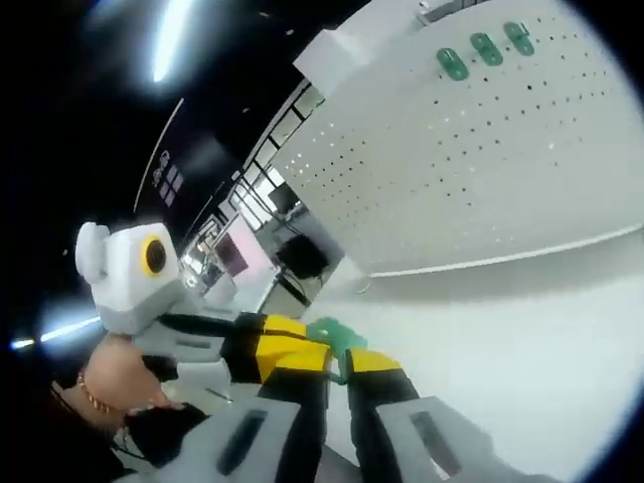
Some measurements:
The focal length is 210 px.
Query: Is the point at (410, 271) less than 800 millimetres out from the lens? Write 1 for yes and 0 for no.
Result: 1
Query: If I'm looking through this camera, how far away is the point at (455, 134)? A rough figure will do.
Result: Around 215 millimetres.
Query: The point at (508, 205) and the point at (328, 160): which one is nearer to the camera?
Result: The point at (508, 205).
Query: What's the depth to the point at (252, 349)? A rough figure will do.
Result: Around 112 millimetres.
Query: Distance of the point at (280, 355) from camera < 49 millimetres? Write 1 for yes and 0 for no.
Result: 0
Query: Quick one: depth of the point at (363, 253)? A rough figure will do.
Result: Around 493 millimetres.
